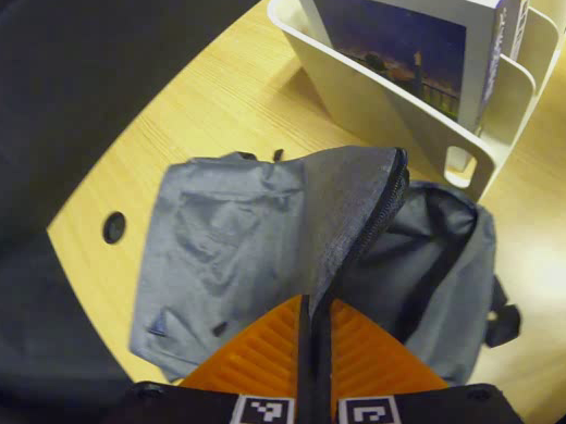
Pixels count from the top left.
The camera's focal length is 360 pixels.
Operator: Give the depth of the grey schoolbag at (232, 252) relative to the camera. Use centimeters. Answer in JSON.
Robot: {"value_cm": 37.9}
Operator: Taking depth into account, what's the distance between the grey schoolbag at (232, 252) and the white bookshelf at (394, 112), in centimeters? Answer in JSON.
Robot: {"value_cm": 23.5}
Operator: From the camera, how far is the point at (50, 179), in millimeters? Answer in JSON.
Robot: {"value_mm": 502}
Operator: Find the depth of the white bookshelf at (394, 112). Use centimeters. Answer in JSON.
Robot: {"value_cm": 27.3}
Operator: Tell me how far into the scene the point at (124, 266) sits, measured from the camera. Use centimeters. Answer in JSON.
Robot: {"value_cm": 47.4}
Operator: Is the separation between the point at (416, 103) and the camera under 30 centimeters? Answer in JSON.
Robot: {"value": true}
